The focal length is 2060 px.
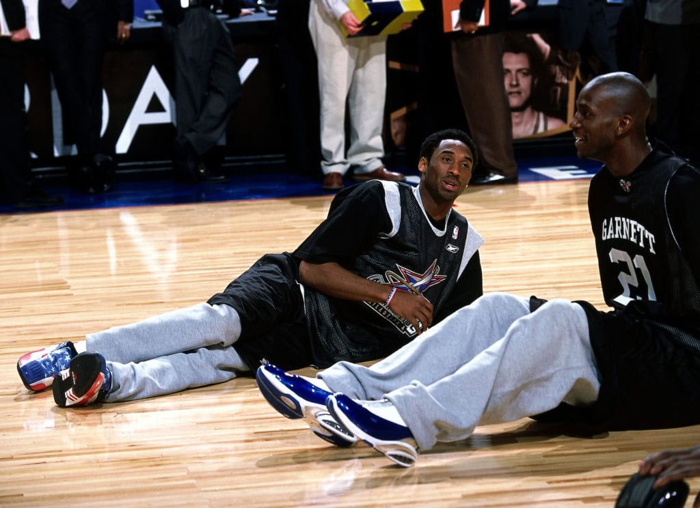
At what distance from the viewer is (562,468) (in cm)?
493

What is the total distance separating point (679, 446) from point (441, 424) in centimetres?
75

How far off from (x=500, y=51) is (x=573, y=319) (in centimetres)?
822

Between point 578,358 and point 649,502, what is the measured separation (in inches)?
48.5

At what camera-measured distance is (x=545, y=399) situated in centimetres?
492

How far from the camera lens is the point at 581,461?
499 centimetres

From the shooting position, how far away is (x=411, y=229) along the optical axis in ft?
20.7

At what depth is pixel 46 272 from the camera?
942cm

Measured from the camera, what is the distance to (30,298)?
8.53m

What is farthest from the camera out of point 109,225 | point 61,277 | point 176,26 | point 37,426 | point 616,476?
point 176,26

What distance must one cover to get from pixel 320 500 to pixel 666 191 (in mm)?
1220

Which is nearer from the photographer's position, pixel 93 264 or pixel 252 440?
pixel 252 440

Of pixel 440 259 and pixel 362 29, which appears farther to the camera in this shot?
pixel 362 29

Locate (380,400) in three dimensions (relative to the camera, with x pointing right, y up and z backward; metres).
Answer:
(0.07, -0.35, -4.93)

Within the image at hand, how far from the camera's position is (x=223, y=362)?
6324 mm

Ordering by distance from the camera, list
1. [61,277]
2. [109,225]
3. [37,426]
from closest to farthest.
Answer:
[37,426] < [61,277] < [109,225]

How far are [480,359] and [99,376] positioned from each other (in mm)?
1393

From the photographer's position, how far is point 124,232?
11.0m

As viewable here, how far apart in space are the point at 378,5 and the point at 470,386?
736cm

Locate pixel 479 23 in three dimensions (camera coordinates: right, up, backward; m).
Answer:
(0.79, 1.41, -12.55)

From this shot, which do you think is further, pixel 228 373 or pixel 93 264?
pixel 93 264

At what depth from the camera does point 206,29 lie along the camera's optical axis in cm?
1326

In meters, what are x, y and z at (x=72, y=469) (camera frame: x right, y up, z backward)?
(-0.69, -0.54, -5.11)
